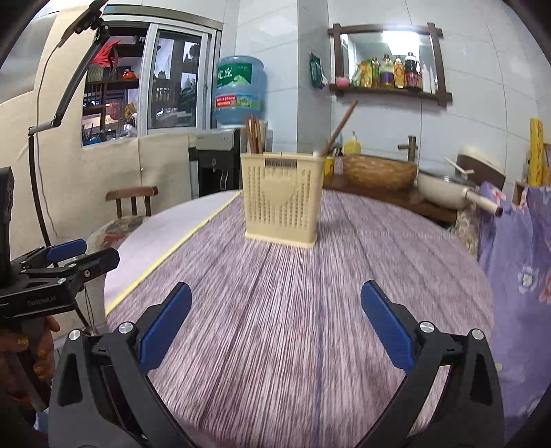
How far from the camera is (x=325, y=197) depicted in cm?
68.4

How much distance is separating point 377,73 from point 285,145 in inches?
28.62

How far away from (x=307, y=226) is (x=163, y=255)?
251 mm

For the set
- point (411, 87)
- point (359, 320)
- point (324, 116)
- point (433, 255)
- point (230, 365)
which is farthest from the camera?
point (324, 116)

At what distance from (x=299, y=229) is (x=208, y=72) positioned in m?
1.22

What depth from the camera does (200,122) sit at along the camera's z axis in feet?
3.61

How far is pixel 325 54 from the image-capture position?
1.02 m

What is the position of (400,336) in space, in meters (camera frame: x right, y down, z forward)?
(0.050, 0.045, 0.065)

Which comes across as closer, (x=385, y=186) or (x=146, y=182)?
(x=385, y=186)

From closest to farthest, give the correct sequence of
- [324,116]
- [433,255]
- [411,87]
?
1. [433,255]
2. [411,87]
3. [324,116]

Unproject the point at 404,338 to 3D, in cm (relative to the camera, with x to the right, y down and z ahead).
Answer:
(5.0, 4.5, 6.2)

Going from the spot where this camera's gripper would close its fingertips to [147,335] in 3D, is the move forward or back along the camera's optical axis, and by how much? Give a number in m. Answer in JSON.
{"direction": "back", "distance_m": 0.068}

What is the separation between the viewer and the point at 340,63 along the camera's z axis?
3.422 feet

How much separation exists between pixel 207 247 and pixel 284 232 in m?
0.14

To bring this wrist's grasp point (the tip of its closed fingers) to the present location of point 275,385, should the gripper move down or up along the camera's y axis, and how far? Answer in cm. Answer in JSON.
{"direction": "down", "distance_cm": 9.7}

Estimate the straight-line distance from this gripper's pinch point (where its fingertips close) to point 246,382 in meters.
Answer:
0.10

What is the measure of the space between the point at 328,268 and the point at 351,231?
0.534 feet

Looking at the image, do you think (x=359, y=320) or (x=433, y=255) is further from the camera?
(x=433, y=255)

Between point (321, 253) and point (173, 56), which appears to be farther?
point (173, 56)

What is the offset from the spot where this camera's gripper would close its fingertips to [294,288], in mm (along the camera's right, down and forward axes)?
(22, 49, 134)

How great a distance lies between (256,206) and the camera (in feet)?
1.23

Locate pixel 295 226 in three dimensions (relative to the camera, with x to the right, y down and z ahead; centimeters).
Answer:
(3.4, 0.7, 36.5)

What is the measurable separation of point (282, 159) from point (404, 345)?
0.30m

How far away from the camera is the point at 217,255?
1.095ft

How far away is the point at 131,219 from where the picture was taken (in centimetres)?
75.1

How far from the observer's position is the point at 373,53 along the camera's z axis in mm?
903

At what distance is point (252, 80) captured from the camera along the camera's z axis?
0.89 metres
